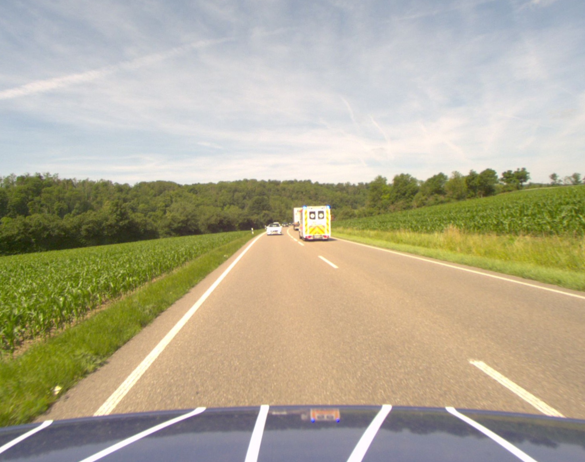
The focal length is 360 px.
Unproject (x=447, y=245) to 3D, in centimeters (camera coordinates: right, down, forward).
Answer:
(725, 69, 1777)

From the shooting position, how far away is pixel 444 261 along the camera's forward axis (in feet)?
44.1

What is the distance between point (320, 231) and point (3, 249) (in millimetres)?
76141

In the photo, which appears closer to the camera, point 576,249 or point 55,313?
point 55,313

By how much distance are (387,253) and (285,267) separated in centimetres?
684

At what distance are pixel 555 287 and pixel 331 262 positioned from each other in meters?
7.36

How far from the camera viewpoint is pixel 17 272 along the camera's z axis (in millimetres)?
21280

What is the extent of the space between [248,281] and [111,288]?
4325 mm

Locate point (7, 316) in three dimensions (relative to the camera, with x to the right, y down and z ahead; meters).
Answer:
(-7.35, 2.21, 8.78)

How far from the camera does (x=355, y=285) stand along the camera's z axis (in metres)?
9.39

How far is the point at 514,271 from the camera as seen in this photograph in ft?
33.2

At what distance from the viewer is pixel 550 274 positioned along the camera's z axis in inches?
381

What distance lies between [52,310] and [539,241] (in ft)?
54.5

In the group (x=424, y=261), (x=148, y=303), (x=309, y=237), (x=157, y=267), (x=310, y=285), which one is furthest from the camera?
(x=309, y=237)

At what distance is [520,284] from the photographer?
9140 millimetres

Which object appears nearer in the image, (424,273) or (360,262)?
(424,273)

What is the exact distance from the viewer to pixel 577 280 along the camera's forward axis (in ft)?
28.8

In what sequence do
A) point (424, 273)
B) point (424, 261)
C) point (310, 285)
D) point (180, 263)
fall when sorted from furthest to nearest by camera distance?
point (180, 263) > point (424, 261) > point (424, 273) > point (310, 285)

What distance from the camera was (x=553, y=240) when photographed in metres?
13.9

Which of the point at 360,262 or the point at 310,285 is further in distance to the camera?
the point at 360,262

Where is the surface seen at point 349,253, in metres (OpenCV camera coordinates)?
(2.70, 1.09, 18.14)

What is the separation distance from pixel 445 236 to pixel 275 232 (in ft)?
87.3

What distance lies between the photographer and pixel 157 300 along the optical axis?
7.14 metres
